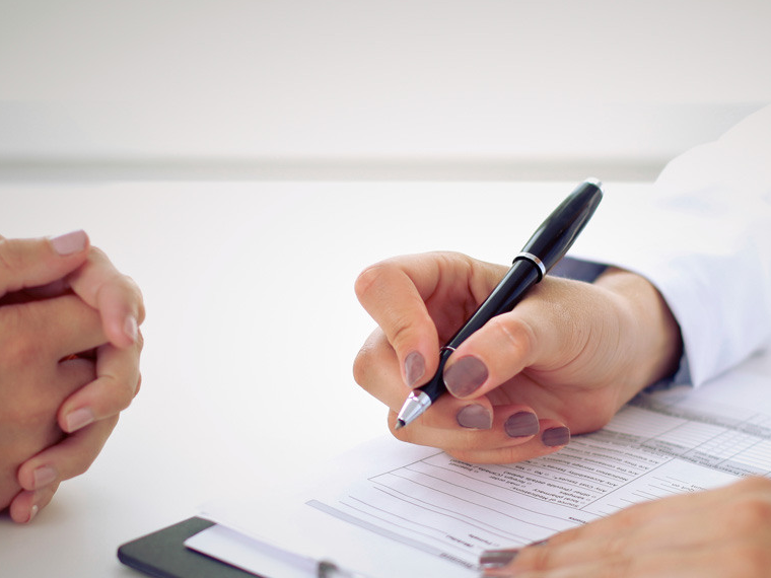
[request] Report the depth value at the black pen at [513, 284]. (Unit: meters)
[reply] 0.438 meters
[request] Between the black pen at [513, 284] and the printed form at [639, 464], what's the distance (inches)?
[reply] 3.0 inches
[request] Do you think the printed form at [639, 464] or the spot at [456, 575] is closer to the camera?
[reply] The spot at [456, 575]
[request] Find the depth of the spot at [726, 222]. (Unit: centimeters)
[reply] 56.9 centimeters
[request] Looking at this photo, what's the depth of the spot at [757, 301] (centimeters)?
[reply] 53.9 centimeters
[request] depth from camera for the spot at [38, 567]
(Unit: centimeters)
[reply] 37.4 centimeters
